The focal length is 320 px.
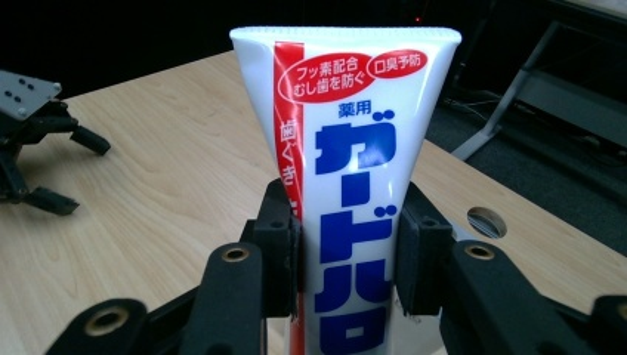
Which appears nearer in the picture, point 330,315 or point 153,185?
point 330,315

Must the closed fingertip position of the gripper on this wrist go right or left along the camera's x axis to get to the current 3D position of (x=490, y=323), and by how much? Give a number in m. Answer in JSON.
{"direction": "right", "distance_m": 0.020}

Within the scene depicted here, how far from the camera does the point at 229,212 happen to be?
0.370 m

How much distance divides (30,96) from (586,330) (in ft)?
1.398

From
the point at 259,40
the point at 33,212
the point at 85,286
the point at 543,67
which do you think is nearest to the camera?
the point at 259,40

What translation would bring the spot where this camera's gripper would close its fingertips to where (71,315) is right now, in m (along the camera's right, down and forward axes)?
(-0.217, 0.113, 0.163)

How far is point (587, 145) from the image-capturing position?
1790 millimetres

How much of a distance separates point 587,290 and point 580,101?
1.397 metres

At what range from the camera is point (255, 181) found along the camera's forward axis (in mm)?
408

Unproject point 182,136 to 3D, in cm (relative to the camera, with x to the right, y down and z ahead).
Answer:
(-18.2, -5.6, 44.8)

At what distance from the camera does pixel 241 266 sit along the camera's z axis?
0.209 ft

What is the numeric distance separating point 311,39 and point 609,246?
5.748ft

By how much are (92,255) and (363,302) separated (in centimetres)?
32.8

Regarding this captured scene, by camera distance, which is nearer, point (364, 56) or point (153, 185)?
point (364, 56)

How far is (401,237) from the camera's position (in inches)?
3.23

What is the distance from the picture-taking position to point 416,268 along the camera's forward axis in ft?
0.246

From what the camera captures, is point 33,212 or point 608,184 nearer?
point 33,212

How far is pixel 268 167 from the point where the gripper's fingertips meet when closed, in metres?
0.323

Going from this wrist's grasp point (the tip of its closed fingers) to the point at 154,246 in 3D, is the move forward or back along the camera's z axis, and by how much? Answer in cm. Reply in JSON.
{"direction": "forward", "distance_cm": 21.7}

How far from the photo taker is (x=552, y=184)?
152.3 cm

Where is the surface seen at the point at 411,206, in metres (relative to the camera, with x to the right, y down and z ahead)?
(0.025, 0.007, 0.082)

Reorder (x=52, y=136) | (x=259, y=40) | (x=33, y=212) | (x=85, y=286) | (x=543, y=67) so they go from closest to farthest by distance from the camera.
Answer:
(x=259, y=40)
(x=85, y=286)
(x=33, y=212)
(x=52, y=136)
(x=543, y=67)

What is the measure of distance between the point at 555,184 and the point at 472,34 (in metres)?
0.904

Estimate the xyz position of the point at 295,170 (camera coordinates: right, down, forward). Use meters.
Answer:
(-0.004, -0.002, 0.077)

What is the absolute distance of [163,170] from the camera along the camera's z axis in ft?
1.316

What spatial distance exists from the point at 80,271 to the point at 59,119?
0.178 metres

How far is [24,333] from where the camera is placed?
263 millimetres
